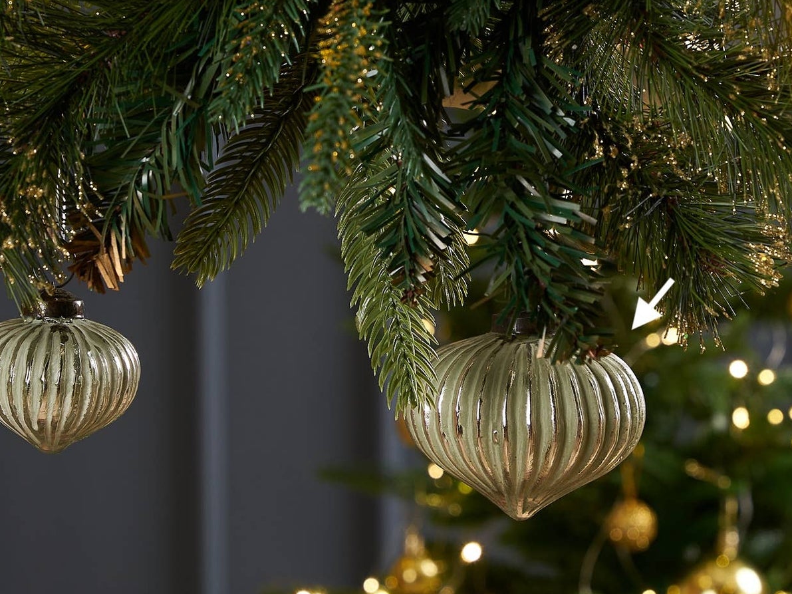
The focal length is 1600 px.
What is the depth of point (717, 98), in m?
0.58
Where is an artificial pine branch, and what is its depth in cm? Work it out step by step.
Pixel: (247, 181)
Endpoints: (195, 279), (304, 58)
Size in pixels = √((304 - 195)² + (279 - 58)²) = 246 px
Actual size ≈ 10.0 cm
Depth = focal length · actual size / size in pixels = 1600 · 10.0 / 246 = 65.0 cm
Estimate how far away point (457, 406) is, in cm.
56.7
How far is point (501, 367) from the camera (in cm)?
56.0
